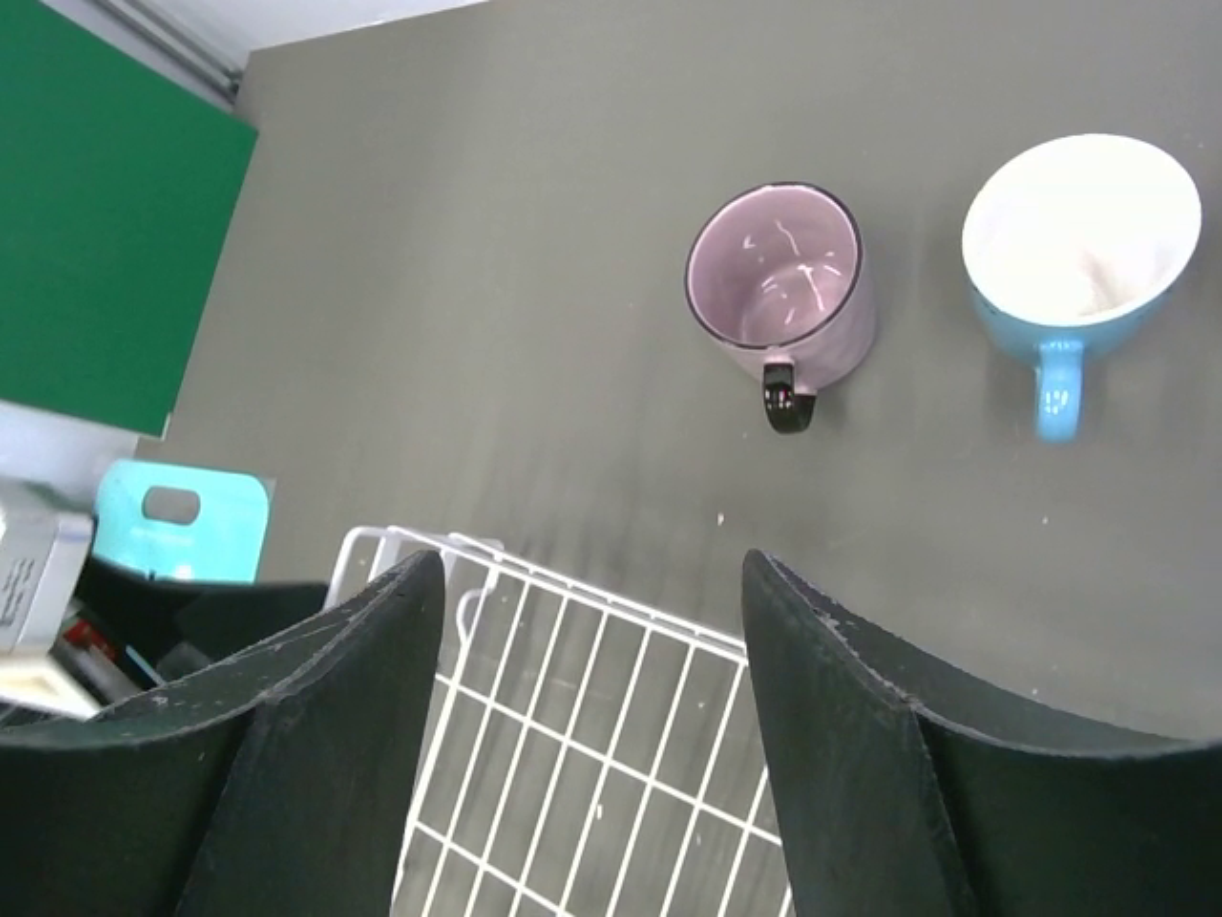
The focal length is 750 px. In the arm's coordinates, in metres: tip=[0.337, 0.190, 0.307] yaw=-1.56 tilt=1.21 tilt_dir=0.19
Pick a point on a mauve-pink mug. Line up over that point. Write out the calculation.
Mauve-pink mug: pixel (778, 285)
Spot straight below the gripper: (833, 644)
Error right in the image ≈ -0.013 m
Error up in the image ≈ 0.212 m
Image right, in the arm's axes = (cos(yaw), sin(yaw)) = (cos(-1.56), sin(-1.56)) = (0.011, -1.000)
Image up, in the arm's axes = (-sin(yaw), cos(yaw)) = (1.000, 0.011)
Move = error right * image right + error up * image up = -0.013 * (0.011, -1.000) + 0.212 * (1.000, 0.011) = (0.212, 0.015) m
New position = tip + move = (0.337, 0.190) + (0.212, 0.015) = (0.549, 0.205) m
Distance to move = sqrt(0.212^2 + 0.015^2) = 0.213 m
Lined up already (within 0.02 m)? 0.213 >= 0.02, so no
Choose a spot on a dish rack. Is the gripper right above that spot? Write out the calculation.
Dish rack: pixel (592, 778)
Spot straight below the gripper: (833, 644)
Error right in the image ≈ -0.147 m
Error up in the image ≈ -0.074 m
Image right, in the arm's axes = (cos(yaw), sin(yaw)) = (cos(-1.56), sin(-1.56)) = (0.011, -1.000)
Image up, in the arm's axes = (-sin(yaw), cos(yaw)) = (1.000, 0.011)
Move = error right * image right + error up * image up = -0.147 * (0.011, -1.000) + (-0.074) * (1.000, 0.011) = (-0.076, 0.146) m
New position = tip + move = (0.337, 0.190) + (-0.076, 0.146) = (0.261, 0.336) m
Distance to move = sqrt((-0.076)^2 + 0.146^2) = 0.165 m
Lined up (within 0.02 m)? 0.165 >= 0.02, so no
